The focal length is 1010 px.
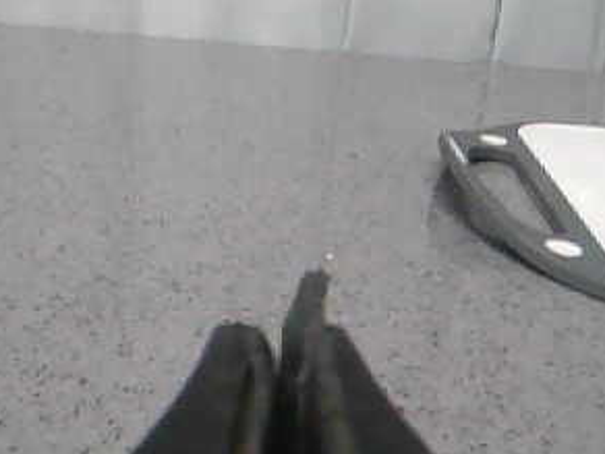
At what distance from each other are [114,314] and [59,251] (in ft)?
0.189

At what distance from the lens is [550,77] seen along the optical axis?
2.492 feet

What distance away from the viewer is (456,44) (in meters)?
0.779

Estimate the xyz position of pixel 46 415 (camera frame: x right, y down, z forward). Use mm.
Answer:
(-74, 54, 297)

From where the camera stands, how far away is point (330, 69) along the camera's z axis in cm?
72.2

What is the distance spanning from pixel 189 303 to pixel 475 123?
0.306 m

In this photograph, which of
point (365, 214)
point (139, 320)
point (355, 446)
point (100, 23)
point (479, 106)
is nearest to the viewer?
point (355, 446)

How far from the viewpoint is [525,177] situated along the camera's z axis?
0.521 m

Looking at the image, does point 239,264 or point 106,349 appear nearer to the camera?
point 106,349

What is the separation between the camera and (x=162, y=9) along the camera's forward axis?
2.507 ft

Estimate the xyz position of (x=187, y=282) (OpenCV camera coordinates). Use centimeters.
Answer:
(-4.3, 2.1, 38.4)

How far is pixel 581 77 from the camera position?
0.768 m

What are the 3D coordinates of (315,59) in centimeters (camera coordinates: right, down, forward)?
(1.0, -12.6, 75.3)

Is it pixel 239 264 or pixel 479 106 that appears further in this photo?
pixel 479 106

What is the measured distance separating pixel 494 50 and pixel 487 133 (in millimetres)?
226

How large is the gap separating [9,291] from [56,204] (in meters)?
0.086

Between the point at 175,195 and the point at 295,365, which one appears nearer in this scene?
the point at 295,365

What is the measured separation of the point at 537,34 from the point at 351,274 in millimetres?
439

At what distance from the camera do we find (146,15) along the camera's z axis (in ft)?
2.514

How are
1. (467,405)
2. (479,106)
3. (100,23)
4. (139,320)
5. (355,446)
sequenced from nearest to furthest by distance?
(355,446), (467,405), (139,320), (479,106), (100,23)

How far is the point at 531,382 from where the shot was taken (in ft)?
1.110

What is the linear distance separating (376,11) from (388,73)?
0.212 ft

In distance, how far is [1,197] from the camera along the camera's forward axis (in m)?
0.448
